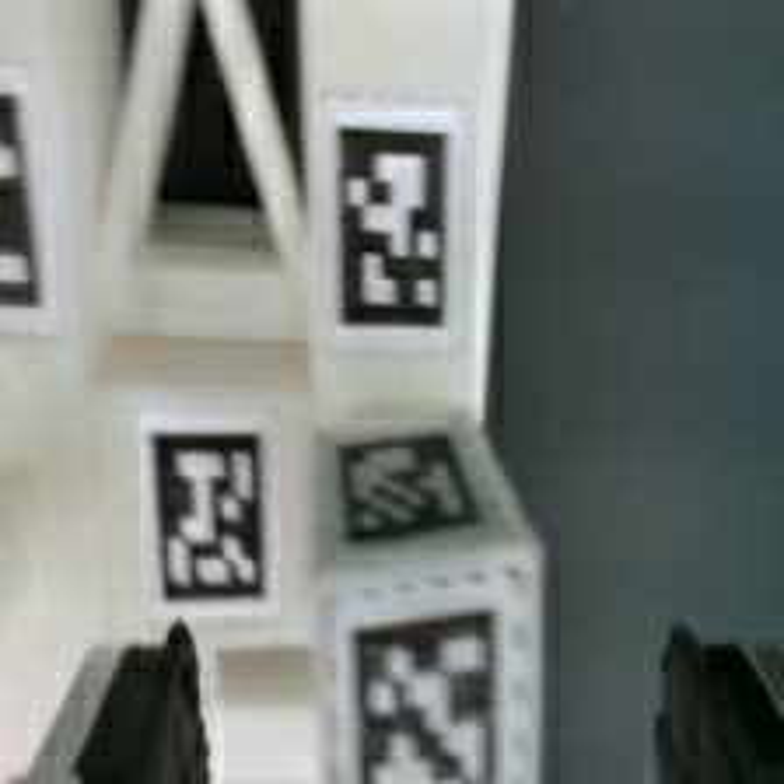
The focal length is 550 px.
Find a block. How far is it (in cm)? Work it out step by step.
Position in the image: (432, 565)
Edges: (320, 598), (540, 598)
Apparent span = 540 - 320 = 220 px
Actual span ≈ 3.1 cm
Distance = focal length × actual span / apparent span = 550 × 3.1 / 220 = 7.8 cm
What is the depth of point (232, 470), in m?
0.105
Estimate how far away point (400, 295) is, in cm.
10.2
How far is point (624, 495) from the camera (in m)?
0.231
